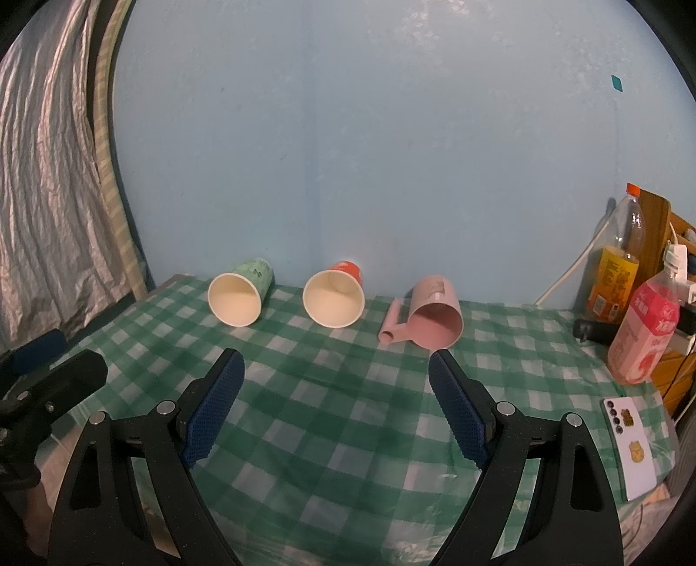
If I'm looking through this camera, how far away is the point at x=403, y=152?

The z-distance from the camera to the point at x=403, y=152 is 35.8 centimeters.

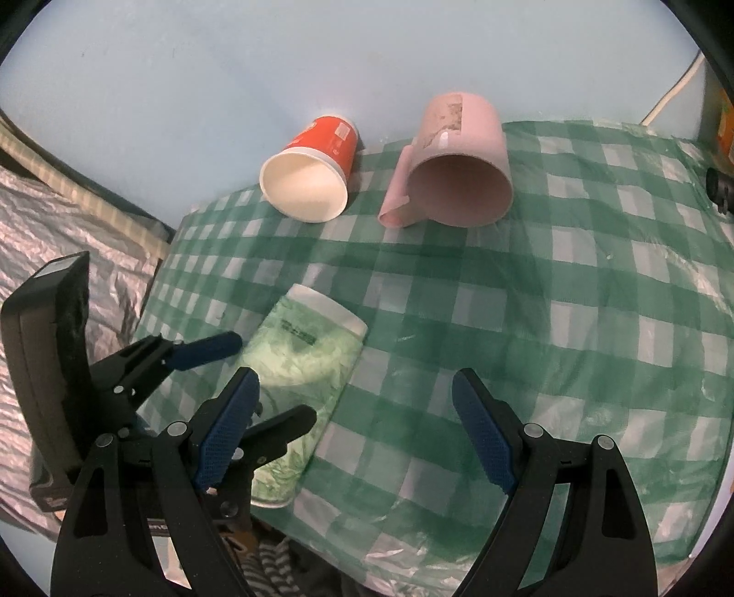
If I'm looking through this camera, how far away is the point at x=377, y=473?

The z-distance from the camera to the point at x=377, y=473 is 16.0 centimeters.

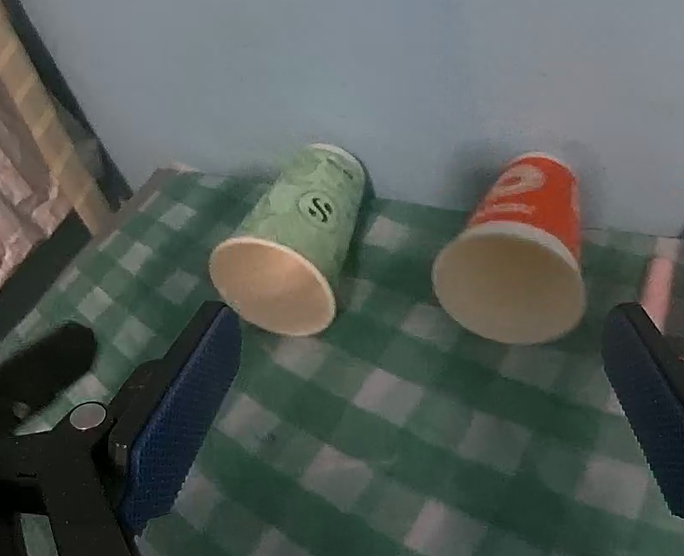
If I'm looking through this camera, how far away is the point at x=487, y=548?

The z-distance from the camera to the point at x=487, y=548 is 23.6 centimeters.

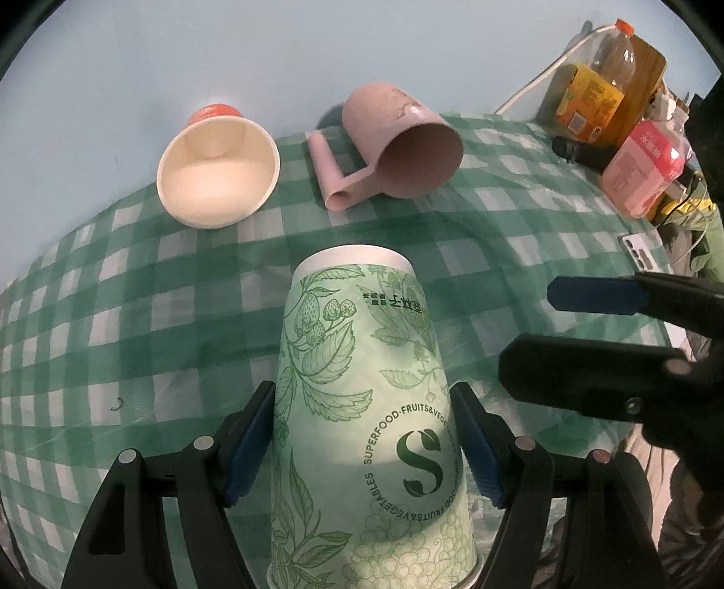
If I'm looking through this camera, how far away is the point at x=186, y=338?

The z-distance from the camera to the point at x=186, y=338 is 15.6 centimeters.

